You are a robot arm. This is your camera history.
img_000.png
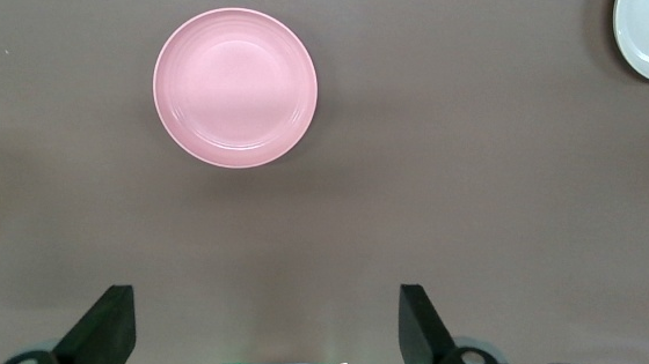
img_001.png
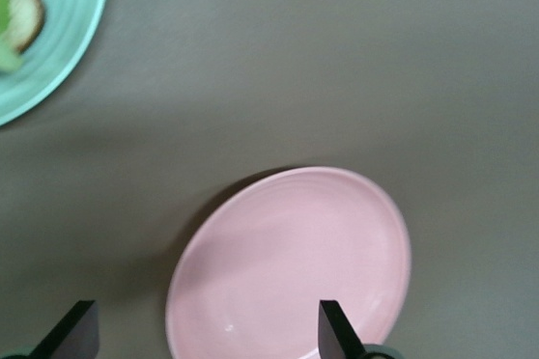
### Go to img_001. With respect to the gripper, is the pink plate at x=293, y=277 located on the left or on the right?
To grasp the pink plate at x=293, y=277, the jaws have to slide right.

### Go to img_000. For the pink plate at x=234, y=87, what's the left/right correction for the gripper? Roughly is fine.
To line the gripper up with the pink plate at x=234, y=87, it needs to move 0.07m left.

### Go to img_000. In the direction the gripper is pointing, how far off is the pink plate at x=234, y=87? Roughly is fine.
Along the gripper's pointing direction, the pink plate at x=234, y=87 lies ahead of the fingertips by 0.41m.

